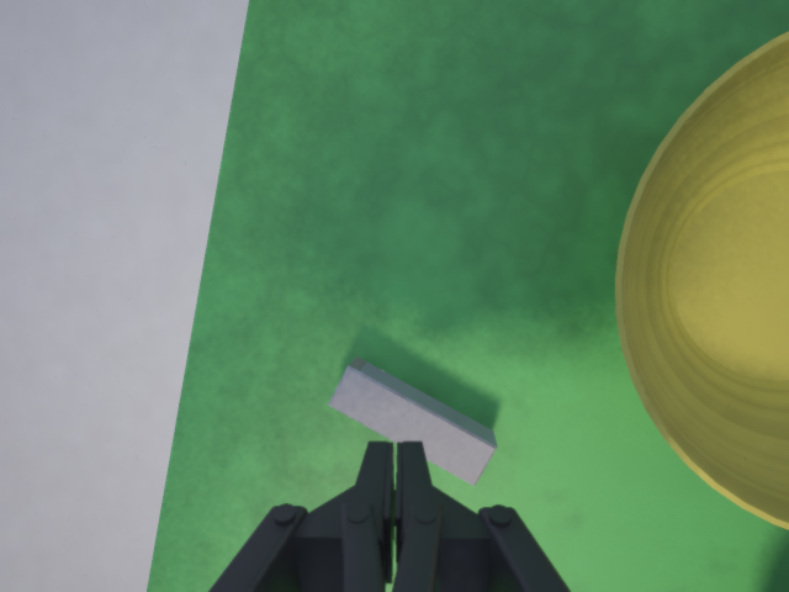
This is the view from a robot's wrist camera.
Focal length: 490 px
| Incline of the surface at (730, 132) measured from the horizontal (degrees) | 52 degrees |
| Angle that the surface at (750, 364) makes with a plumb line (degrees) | 90 degrees |
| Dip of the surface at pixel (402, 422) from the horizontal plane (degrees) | 0 degrees |
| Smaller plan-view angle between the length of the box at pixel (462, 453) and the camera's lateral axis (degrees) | 28 degrees |
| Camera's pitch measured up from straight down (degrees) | 8 degrees |
